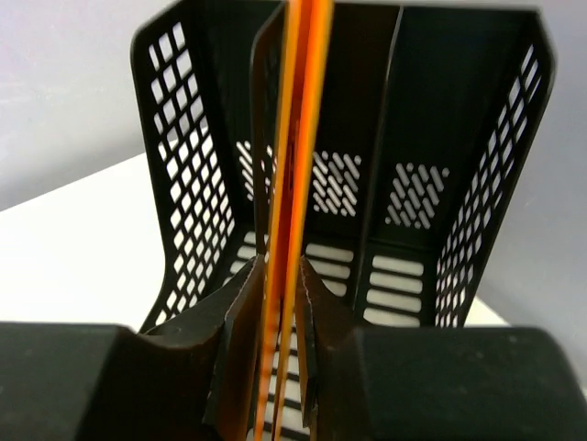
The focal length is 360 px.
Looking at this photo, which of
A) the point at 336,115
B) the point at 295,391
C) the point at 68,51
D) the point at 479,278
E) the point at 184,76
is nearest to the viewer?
the point at 479,278

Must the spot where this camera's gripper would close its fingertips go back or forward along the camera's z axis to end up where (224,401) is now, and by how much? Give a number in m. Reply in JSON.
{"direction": "back", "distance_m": 0.083}

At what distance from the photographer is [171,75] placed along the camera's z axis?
27.8 cm

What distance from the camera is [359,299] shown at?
1.287 feet

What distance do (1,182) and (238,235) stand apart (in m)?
0.37

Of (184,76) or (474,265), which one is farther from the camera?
(184,76)

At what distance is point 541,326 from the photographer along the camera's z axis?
1.127 feet

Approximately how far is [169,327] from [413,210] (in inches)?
13.29

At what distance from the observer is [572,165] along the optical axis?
0.26 m

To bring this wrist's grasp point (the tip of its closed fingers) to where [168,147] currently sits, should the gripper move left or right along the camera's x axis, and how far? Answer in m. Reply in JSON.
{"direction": "left", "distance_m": 0.094}

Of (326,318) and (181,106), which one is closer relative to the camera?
(326,318)

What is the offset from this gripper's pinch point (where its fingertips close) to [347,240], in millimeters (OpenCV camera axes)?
(71, 1, 289)

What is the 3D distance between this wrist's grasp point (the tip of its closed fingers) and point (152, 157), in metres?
0.17

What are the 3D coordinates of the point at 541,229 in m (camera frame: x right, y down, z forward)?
(0.208, 0.003, 0.298)

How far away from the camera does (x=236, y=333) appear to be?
7.8 cm

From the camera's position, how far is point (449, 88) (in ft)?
0.87

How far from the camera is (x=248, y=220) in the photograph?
45.6cm

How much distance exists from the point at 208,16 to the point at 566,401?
0.31m

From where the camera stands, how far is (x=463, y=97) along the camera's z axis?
0.874ft

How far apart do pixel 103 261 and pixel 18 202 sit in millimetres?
221

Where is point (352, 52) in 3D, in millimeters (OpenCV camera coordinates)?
(44, -128, 265)

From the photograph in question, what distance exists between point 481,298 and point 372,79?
0.908ft

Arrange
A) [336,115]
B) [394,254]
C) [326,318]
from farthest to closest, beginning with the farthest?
[394,254] > [336,115] > [326,318]

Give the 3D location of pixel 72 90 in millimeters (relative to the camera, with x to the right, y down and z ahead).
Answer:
(-310, -190, 499)

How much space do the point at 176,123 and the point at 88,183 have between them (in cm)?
34.5

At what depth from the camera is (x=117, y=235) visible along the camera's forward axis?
1.576 feet
